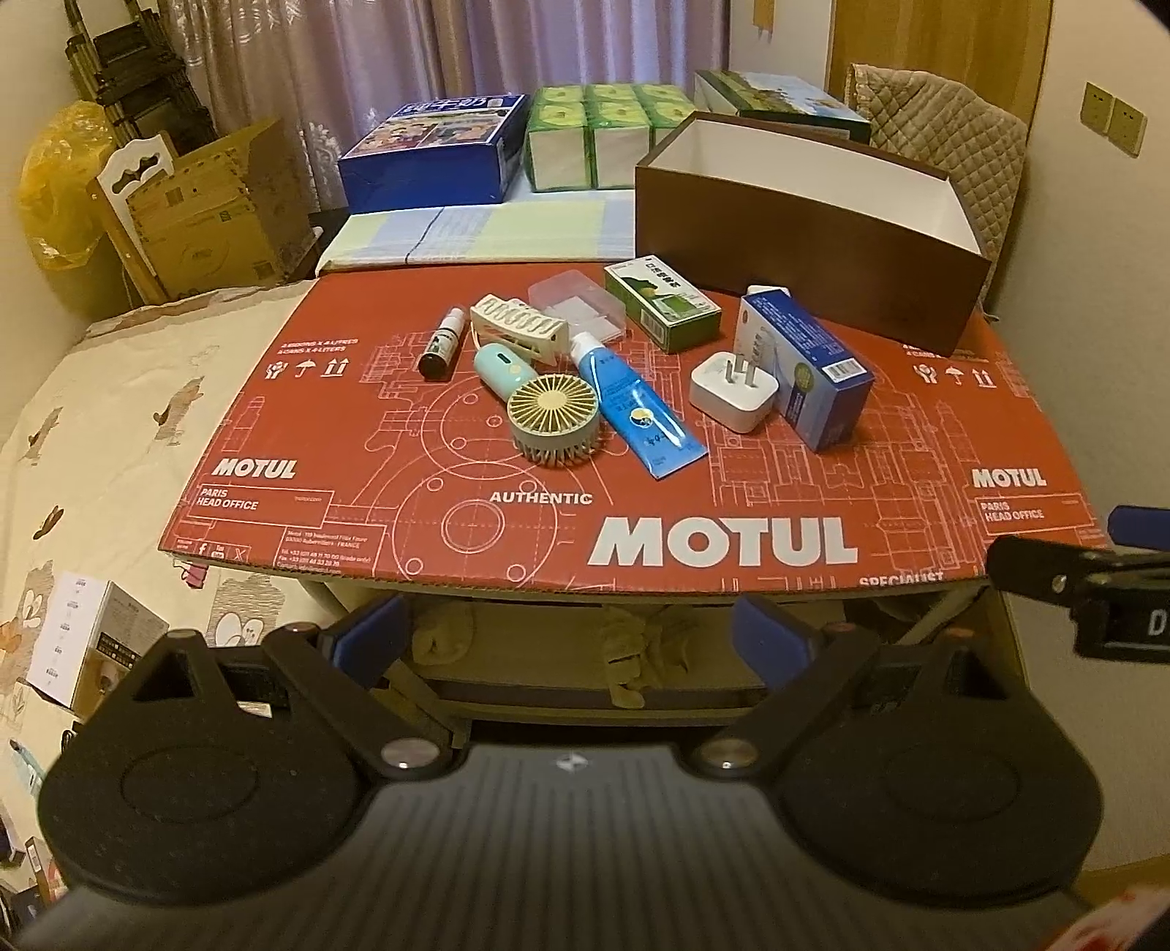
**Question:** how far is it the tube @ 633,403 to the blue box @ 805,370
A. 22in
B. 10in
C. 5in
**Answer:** C.

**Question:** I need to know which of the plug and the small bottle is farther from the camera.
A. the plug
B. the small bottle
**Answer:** B.

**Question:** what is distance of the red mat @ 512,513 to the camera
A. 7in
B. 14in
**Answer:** B.

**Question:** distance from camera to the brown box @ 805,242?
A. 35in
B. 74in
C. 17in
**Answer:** C.

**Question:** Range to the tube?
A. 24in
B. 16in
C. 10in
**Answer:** B.

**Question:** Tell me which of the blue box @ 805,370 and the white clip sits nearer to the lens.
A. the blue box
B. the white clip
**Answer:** A.

